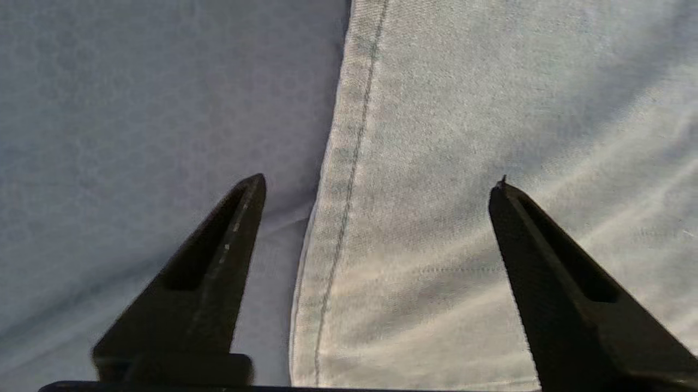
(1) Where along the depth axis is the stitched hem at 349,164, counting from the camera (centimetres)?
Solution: 17.2 centimetres
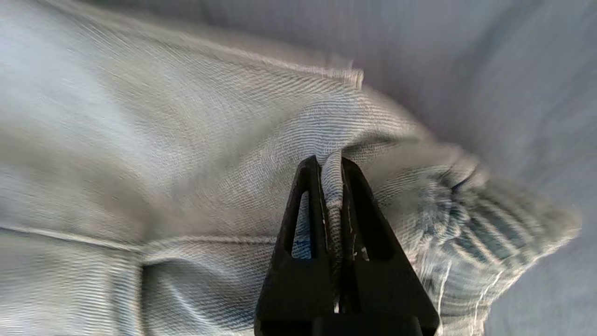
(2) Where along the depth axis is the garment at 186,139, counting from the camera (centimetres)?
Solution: 13.2 centimetres
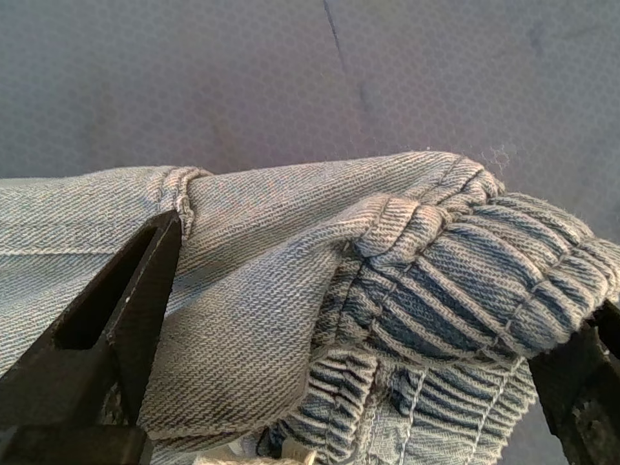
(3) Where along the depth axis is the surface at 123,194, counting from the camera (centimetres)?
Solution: 13.5 centimetres
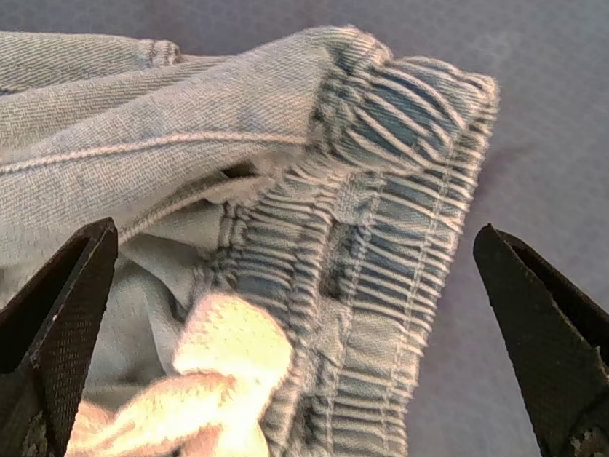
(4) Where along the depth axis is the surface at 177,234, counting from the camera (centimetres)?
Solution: 18.7 centimetres
